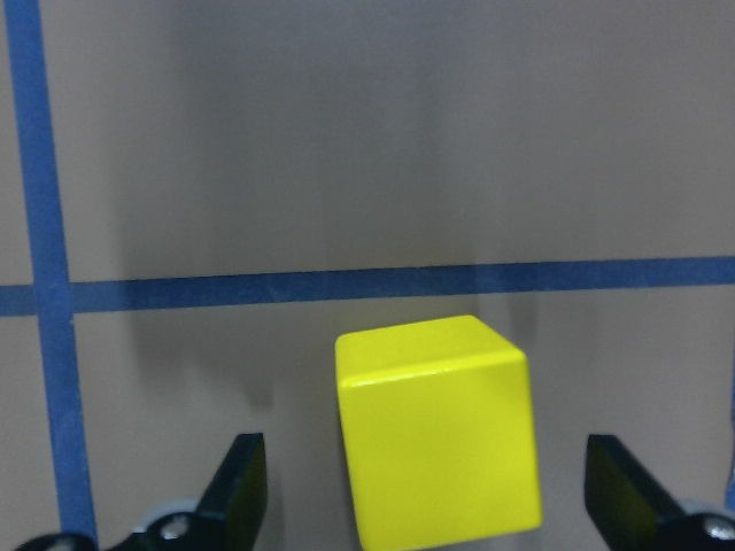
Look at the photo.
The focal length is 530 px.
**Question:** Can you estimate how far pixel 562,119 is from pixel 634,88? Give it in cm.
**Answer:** 2.7

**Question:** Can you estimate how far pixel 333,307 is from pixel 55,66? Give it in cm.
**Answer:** 11.3

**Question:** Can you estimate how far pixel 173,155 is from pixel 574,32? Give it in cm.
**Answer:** 13.6

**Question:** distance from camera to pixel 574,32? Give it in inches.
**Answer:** 6.9

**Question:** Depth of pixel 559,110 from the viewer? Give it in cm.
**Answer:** 17.7

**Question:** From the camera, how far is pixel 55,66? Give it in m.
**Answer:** 0.162

